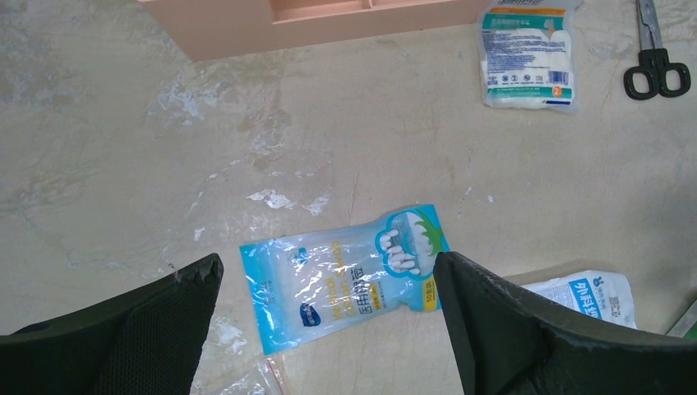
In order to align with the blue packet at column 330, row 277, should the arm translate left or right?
left
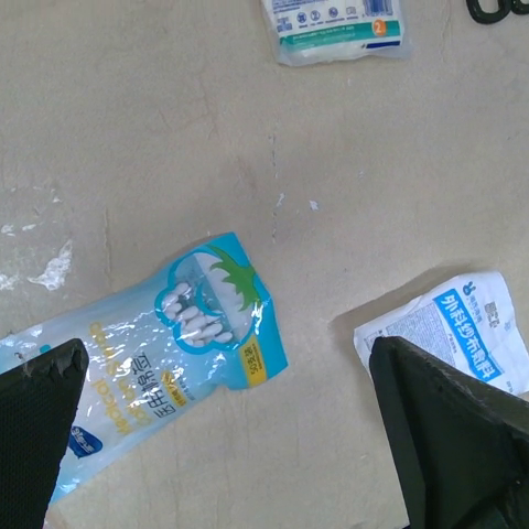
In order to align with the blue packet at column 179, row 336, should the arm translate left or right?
left
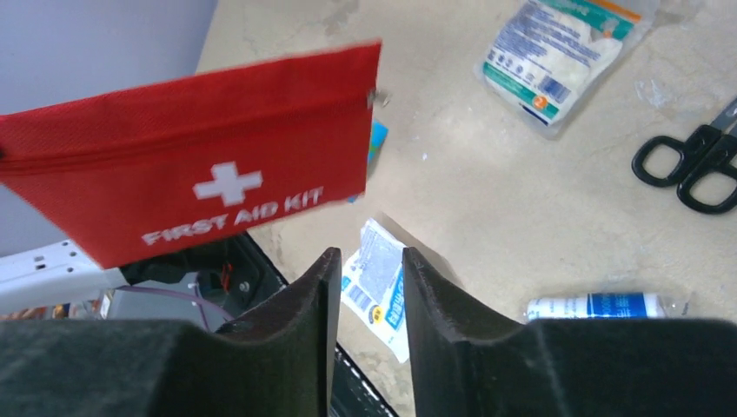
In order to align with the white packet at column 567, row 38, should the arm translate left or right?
right
